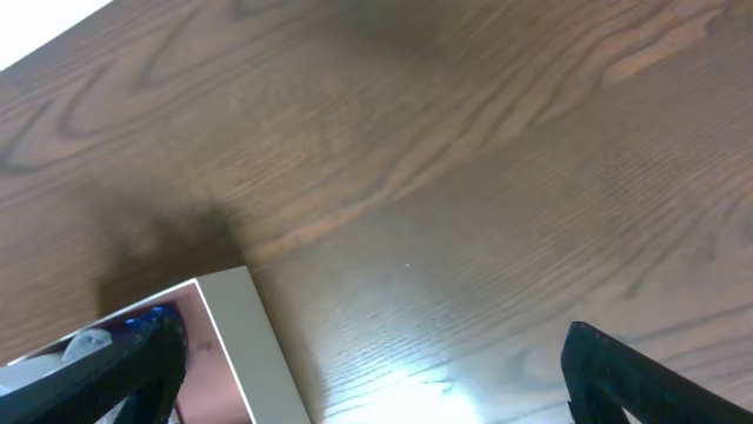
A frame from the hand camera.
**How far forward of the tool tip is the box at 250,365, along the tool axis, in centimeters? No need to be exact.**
Approx. 17 centimeters.

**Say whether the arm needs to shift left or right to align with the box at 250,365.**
Left.

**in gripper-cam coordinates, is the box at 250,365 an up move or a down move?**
Down.

